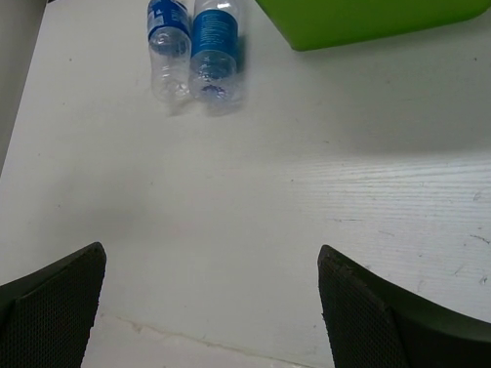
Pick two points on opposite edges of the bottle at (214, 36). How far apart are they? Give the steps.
Real size ≈ 6.0 cm
Endpoints: (193, 35), (238, 38)
Size in the image = √((238 − 193)² + (38 − 35)²) = 45 px
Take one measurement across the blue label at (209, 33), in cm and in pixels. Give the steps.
Real size ≈ 6.0 cm
Endpoints: (192, 32), (237, 35)
Size in the image = √((237 − 192)² + (35 − 32)²) = 45 px
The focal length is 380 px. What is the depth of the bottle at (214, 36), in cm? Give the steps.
Distance from the camera = focal length × real size ÷ size in the image = 380 × 6.0 ÷ 45 = 50.7 cm
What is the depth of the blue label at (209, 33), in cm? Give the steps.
Distance from the camera = focal length × real size ÷ size in the image = 380 × 6.0 ÷ 45 = 50.7 cm
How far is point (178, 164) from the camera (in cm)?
55.1
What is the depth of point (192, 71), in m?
0.51
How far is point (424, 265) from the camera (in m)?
0.36
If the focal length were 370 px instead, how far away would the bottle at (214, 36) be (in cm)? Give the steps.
Distance from the camera = focal length × real size ÷ size in the image = 370 × 6.0 ÷ 45 = 49.3 cm
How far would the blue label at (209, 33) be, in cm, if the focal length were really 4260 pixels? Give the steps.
Distance from the camera = focal length × real size ÷ size in the image = 4260 × 6.0 ÷ 45 = 568.0 cm
